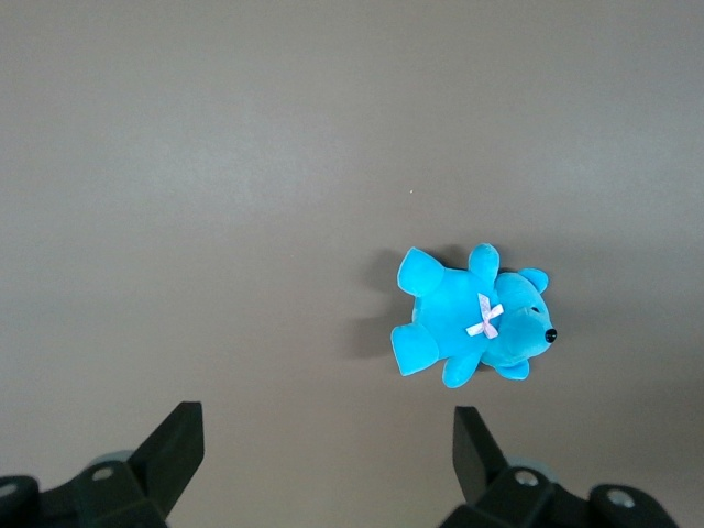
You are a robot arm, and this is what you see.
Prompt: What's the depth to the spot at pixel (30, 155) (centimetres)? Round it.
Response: 53

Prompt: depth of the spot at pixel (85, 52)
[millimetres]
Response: 511

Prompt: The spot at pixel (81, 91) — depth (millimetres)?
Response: 519

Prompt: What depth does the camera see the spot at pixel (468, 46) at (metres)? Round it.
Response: 0.49

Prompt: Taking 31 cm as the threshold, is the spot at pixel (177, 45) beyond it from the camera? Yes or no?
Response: yes

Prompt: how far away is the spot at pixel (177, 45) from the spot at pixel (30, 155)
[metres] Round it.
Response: 0.24

